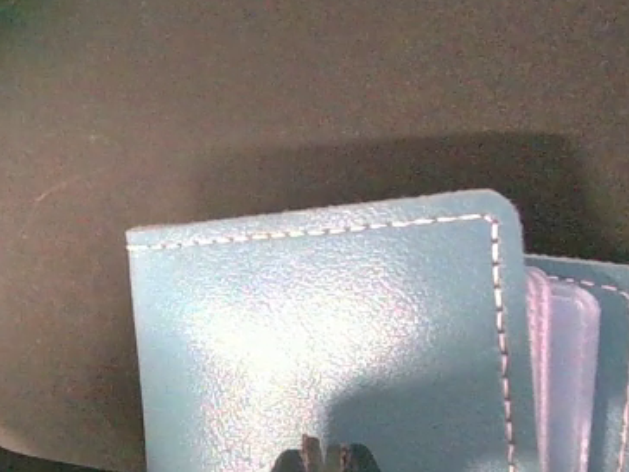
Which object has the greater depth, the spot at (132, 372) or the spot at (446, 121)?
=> the spot at (132, 372)
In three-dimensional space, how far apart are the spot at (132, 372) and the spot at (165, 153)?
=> roughly 2 in
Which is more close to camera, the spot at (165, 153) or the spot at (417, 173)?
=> the spot at (417, 173)
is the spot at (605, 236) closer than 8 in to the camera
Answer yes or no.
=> yes
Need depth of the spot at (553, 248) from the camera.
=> roughly 4 in
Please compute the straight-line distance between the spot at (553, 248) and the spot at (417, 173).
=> roughly 1 in
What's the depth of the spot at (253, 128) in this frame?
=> roughly 5 in
